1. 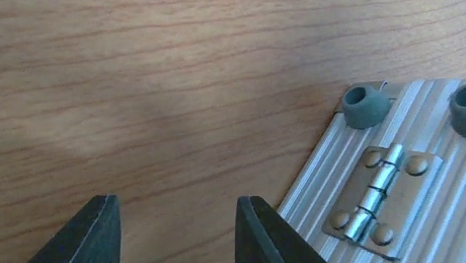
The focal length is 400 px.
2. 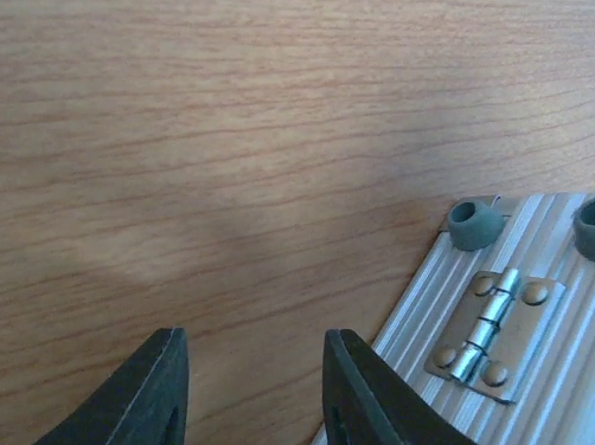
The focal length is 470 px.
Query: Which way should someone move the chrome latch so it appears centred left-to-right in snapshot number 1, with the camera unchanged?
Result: left
